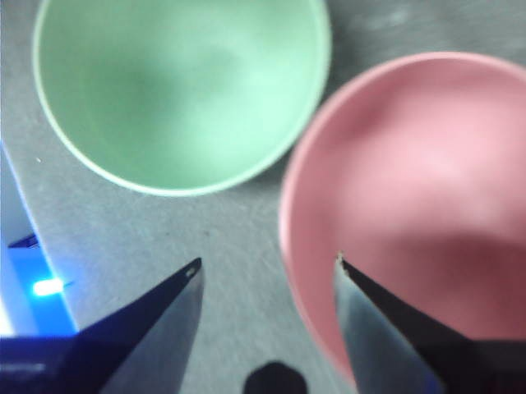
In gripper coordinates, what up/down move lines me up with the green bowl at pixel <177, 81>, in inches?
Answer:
Go 2.1in up.
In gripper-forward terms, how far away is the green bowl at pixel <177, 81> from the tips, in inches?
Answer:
Still 5.7in.
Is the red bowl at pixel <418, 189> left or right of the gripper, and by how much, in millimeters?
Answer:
Best guess: 93mm to the right.
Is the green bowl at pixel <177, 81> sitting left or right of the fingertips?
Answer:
The answer is left.
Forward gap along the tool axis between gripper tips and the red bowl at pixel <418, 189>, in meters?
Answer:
0.100m forward.
